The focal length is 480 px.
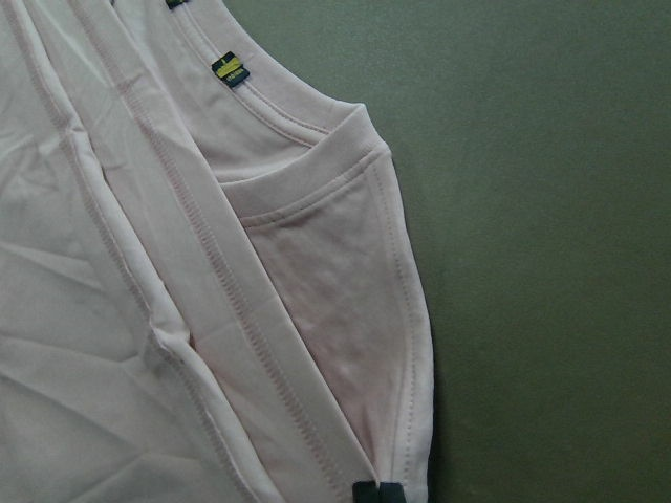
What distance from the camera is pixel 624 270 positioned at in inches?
6.79

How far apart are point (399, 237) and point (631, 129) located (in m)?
0.094

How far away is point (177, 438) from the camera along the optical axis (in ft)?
0.661

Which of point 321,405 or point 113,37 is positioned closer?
point 321,405

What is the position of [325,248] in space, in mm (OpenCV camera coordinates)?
(-5, 0, 199)

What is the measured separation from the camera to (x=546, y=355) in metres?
0.174

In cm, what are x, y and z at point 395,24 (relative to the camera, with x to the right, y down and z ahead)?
(2.5, -9.6, 20.6)

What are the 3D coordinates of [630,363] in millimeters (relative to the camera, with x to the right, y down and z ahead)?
(102, 39, 167)

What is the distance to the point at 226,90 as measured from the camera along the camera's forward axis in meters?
0.220

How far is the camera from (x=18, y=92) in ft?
0.811

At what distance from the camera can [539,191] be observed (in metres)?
0.183

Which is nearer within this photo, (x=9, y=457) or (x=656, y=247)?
(x=656, y=247)

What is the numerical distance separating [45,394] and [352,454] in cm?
14.4

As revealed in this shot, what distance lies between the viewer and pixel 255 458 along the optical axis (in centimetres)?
19.0

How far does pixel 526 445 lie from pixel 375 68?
0.520ft

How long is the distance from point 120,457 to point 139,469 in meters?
0.011

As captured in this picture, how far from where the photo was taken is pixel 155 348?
20.6 centimetres

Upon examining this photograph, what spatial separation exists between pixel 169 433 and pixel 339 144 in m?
0.140

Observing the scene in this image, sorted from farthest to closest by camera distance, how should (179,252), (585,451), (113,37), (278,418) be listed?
1. (113,37)
2. (179,252)
3. (278,418)
4. (585,451)

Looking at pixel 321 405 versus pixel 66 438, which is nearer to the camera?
pixel 321 405

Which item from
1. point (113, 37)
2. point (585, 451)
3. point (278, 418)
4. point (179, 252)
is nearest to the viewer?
point (585, 451)

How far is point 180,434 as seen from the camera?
0.201 meters

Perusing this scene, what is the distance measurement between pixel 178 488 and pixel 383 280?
0.392 ft
